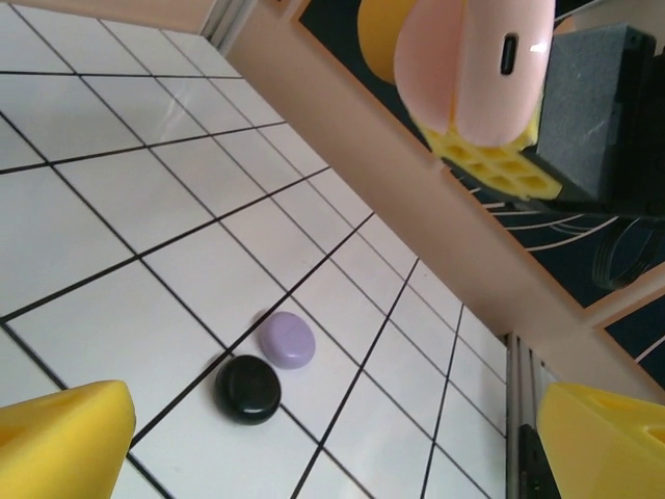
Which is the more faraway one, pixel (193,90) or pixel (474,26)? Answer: Pixel (193,90).
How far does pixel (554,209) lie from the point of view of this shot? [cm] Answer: 16.9cm.
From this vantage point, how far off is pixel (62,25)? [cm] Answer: 43.6cm.
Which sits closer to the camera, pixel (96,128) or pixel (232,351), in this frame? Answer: Pixel (232,351).
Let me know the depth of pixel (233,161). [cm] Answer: 48.2cm.
